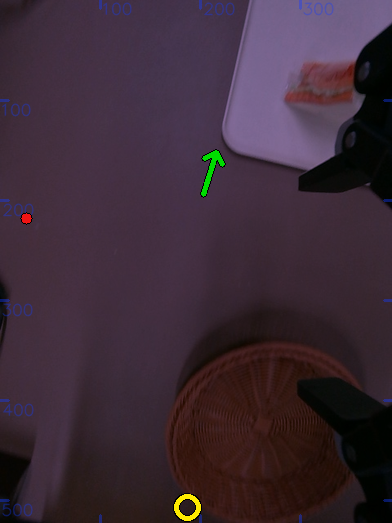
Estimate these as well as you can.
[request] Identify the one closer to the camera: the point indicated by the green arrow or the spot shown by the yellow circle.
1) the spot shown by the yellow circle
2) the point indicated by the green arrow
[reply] 2
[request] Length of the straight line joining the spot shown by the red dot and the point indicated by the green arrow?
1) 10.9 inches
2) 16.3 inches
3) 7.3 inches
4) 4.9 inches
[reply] 1
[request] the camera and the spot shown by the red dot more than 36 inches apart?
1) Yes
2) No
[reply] 2
